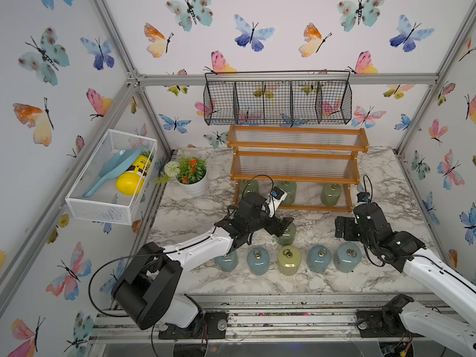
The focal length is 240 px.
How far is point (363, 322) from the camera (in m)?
0.749
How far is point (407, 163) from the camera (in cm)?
122.5
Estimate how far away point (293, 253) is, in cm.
80.6
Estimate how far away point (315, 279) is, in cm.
85.0
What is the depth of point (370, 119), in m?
1.136
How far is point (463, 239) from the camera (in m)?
0.852
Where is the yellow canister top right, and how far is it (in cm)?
(289, 258), 80.5 cm
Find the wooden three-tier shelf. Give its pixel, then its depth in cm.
(317, 168), 116.5 cm
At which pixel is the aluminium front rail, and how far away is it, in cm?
(308, 317), 77.5 cm
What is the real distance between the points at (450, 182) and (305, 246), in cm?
59.8
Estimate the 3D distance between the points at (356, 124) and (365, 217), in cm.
67.1
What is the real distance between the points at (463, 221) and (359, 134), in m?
0.473
